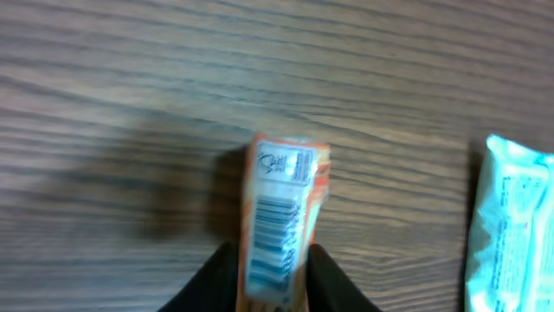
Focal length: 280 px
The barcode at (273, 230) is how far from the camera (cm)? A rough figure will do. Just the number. 8
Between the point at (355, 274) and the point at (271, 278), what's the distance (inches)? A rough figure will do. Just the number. 4
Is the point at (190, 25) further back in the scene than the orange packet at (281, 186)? yes
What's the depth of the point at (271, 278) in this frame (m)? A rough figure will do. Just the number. 0.08
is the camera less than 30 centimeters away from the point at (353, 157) yes
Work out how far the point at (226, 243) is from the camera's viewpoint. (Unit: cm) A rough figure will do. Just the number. 9
